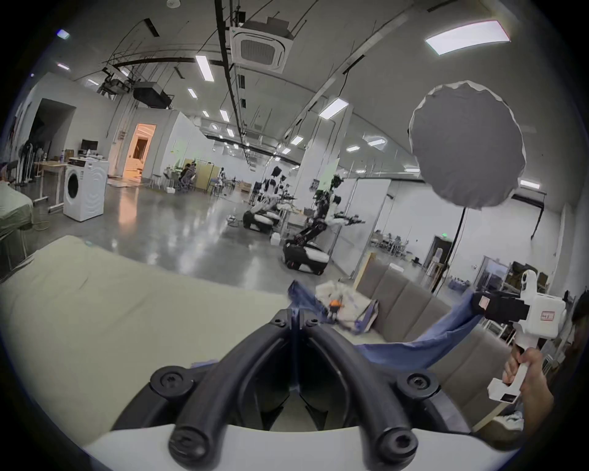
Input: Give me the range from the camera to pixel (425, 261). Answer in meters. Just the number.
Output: 6.81
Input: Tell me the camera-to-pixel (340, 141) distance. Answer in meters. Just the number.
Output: 5.66
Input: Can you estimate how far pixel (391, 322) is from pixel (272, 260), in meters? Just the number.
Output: 2.11
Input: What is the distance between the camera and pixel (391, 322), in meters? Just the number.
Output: 0.74
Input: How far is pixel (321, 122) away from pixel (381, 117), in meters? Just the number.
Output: 2.35
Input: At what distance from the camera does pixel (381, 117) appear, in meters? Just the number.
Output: 5.08
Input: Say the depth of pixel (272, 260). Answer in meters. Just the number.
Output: 2.68
